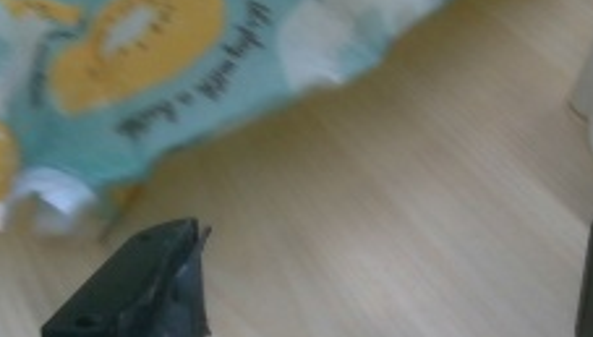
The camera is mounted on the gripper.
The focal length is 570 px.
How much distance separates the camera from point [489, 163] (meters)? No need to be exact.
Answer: 0.17 m
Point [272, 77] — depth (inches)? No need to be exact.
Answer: 5 in
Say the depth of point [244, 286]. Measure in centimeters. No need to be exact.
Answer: 15 cm
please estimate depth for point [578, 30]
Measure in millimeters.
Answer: 202 mm
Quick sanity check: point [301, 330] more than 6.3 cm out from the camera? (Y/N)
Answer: Y
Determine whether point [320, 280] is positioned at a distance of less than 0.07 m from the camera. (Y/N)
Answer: N
